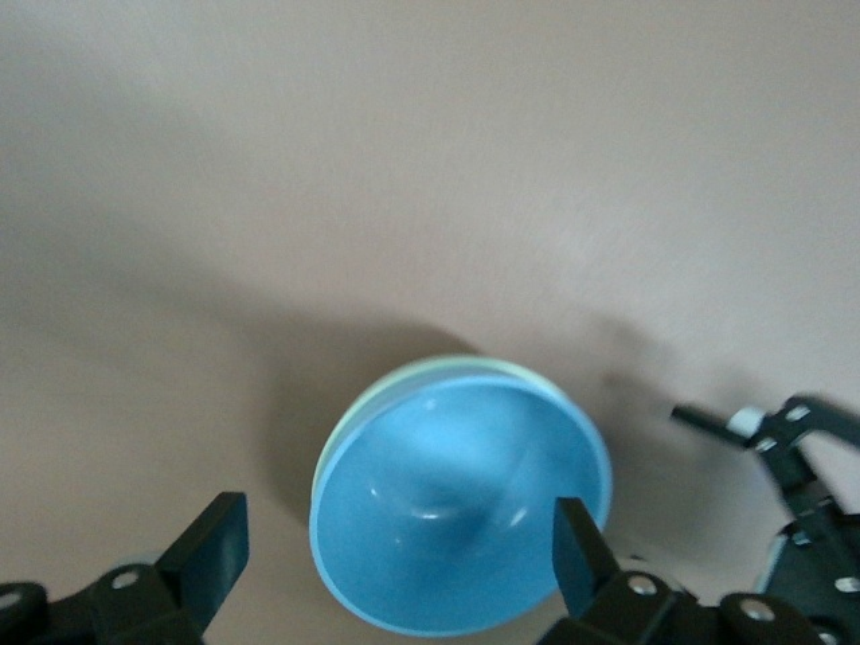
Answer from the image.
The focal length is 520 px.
Is the blue bowl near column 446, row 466 left or right of the robot hand?

right

How far does the arm still need to advance before the fingertips are even with the blue bowl? (in inches)

5

